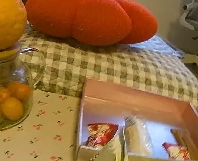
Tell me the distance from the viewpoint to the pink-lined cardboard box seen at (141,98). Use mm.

Approx. 455 mm

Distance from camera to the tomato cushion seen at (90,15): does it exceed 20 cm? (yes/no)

Yes

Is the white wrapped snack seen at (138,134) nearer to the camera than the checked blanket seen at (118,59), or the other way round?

The white wrapped snack

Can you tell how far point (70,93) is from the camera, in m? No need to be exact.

Approx. 0.45 m

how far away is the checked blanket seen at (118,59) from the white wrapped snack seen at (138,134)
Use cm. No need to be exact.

Approx. 21 cm

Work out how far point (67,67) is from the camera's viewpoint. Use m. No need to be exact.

Approx. 0.44 m

